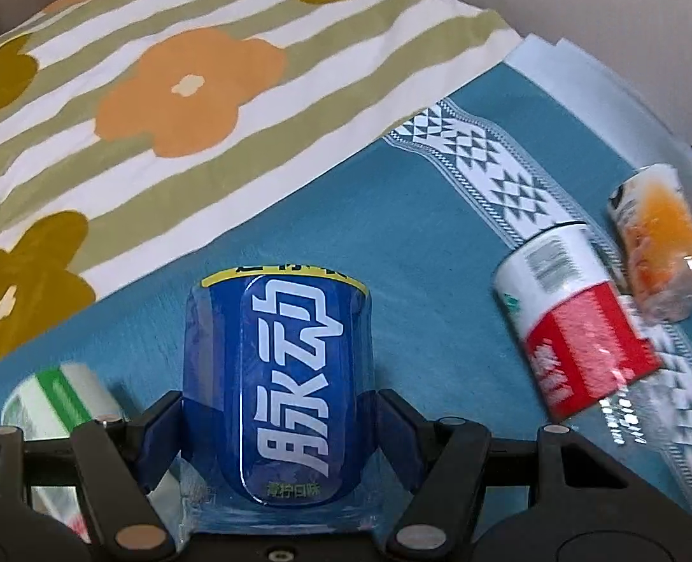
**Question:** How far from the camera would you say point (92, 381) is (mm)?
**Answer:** Approximately 208 mm

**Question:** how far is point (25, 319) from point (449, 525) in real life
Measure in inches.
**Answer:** Approximately 21.8 in

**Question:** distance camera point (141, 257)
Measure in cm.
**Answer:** Approximately 50.1 cm

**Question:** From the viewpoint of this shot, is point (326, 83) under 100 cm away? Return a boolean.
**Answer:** True

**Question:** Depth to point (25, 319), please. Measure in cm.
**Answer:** Approximately 46.1 cm

